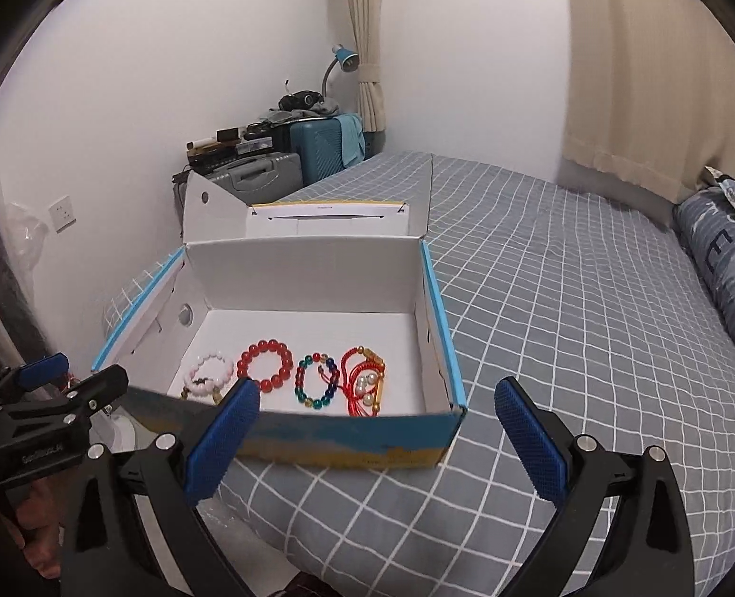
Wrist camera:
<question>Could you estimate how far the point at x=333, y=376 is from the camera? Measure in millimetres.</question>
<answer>~321 mm</answer>
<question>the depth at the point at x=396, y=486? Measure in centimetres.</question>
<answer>~22.7 cm</answer>
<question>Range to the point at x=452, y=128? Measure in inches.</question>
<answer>~43.3 in</answer>
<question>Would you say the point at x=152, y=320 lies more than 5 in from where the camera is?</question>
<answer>Yep</answer>
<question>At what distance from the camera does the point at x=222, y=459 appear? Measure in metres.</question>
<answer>~0.072 m</answer>
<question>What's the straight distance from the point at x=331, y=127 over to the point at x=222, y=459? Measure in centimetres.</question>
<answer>~123.3 cm</answer>
